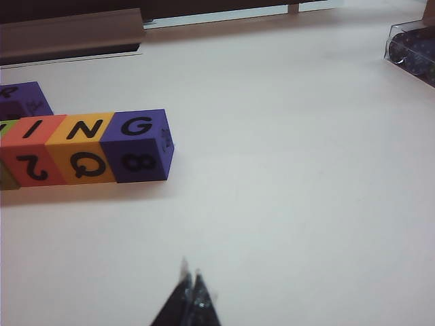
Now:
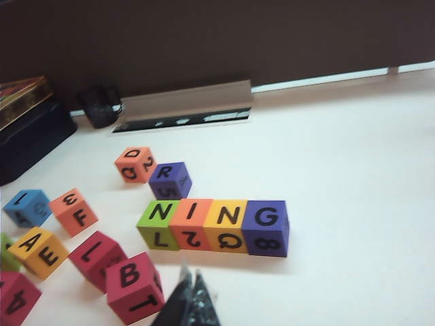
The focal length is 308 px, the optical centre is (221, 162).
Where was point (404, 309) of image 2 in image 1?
[303, 217]
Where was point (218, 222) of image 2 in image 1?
[68, 137]
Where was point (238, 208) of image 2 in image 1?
[101, 121]
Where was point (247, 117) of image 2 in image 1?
[135, 50]
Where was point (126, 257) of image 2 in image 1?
out of view
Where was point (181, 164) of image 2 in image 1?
[32, 85]
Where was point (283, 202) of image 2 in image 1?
[162, 110]
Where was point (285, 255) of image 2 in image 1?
[164, 178]
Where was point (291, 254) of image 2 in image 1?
[172, 176]
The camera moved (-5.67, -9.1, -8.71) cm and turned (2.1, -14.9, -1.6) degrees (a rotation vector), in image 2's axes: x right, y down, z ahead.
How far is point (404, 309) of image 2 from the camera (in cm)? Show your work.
Match in image 1: (303, 217)
Lens distortion: small
Corrected for the turn = (303, 217) rotated by (-2.1, 14.9, 1.6) degrees = (397, 240)
Shift in y = 240 − 309 = -69 px
Pixels from centre = 240 − 162 = 78 px
Depth = (focal length × move down − pixels from centre × move ahead) / shift = (308 × (-9.1) − 78 × (-8.71)) / (-69) = (-2802.8 − (-679.38)) / (-69) = -2123.42 / (-69) = 30.8 cm
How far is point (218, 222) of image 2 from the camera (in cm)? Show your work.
Match in image 1: (68, 137)
Lens distortion: small
Corrected for the turn = (68, 137) rotated by (-2.1, 14.9, 1.6) degrees = (159, 147)
Shift in y = 147 − 222 = -75 px
Pixels from centre = 147 − 162 = -15 px
Depth = (focal length × move down − pixels from centre × move ahead) / shift = (308 × (-9.1) − (-15) × (-8.71)) / (-75) = (-2802.8 − 130.65) / (-75) = -2933.45 / (-75) = 39.1 cm
